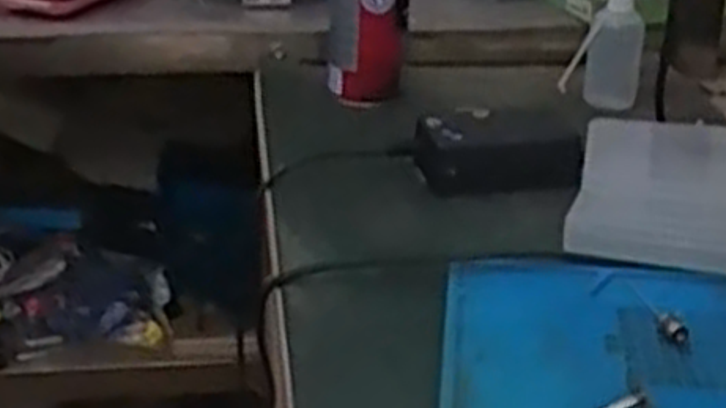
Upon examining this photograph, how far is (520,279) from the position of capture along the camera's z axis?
0.57 meters

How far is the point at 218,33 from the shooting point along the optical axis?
80.4 cm

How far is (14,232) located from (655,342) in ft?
2.13

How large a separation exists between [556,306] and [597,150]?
0.11 m

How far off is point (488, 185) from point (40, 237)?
1.665 feet

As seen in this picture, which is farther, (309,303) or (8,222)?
(8,222)

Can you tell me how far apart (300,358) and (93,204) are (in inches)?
22.97

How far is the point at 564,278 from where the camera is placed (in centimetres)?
56.7

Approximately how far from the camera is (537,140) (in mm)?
647

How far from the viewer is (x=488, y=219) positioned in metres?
0.62

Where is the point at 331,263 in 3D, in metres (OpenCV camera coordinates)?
(-0.015, 0.028, 0.573)

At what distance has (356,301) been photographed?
21.74 inches

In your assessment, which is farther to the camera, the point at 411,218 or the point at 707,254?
the point at 411,218

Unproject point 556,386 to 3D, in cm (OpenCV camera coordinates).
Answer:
(8.0, 7.5, 49.3)

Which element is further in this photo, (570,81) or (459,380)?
(570,81)

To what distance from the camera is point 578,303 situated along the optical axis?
54.9 centimetres

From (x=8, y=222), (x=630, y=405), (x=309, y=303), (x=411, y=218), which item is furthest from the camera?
(x=8, y=222)

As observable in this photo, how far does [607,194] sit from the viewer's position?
1.945 feet

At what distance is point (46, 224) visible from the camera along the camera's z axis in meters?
1.02

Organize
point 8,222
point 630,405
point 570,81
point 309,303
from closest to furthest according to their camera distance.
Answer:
point 630,405
point 309,303
point 570,81
point 8,222

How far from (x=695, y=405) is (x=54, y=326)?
566 mm

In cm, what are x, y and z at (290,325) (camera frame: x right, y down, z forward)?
(-3.2, 5.4, 53.6)

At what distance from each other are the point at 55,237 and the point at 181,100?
168mm
